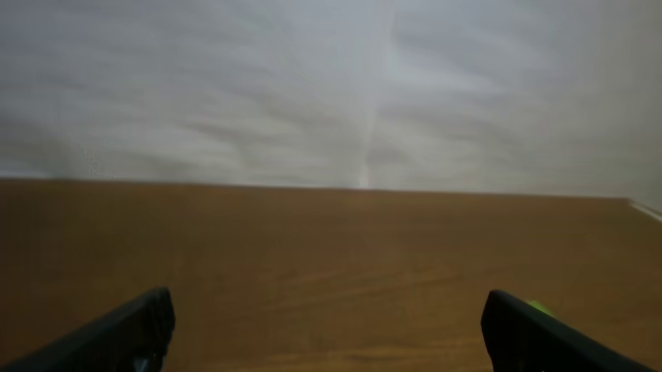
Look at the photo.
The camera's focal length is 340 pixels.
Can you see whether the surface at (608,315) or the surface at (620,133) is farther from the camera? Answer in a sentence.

The farther one is the surface at (620,133).

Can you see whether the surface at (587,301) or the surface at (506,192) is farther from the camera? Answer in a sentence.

The farther one is the surface at (506,192).

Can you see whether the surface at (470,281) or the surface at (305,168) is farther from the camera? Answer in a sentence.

The farther one is the surface at (305,168).

